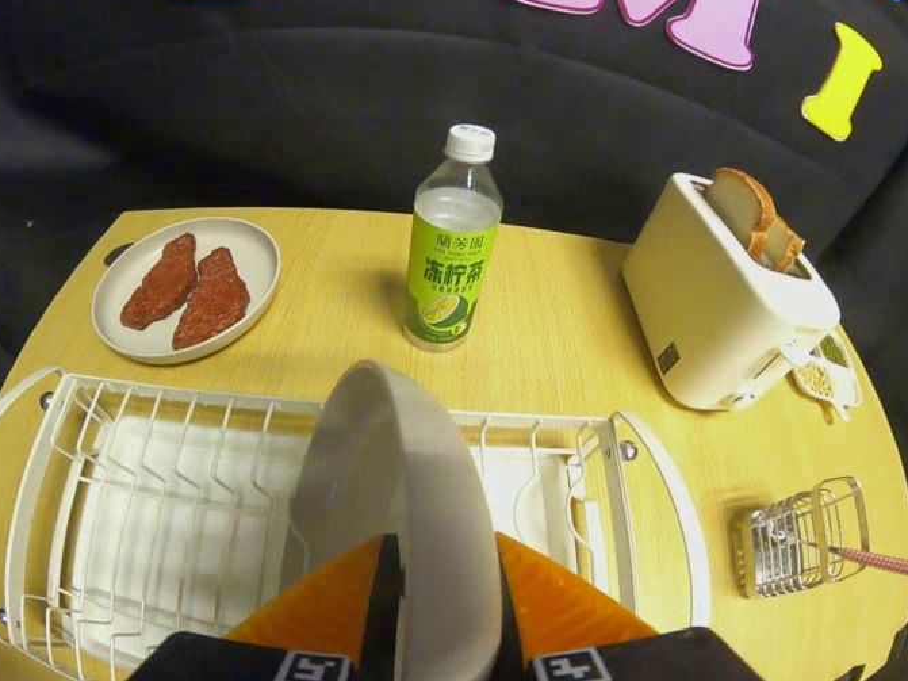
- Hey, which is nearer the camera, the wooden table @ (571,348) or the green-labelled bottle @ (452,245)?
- The green-labelled bottle.
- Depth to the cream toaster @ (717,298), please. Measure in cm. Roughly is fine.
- Around 31 centimetres.
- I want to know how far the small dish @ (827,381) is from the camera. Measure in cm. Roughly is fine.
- Around 39 centimetres.
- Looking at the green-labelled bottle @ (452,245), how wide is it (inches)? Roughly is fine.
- Around 2 inches.
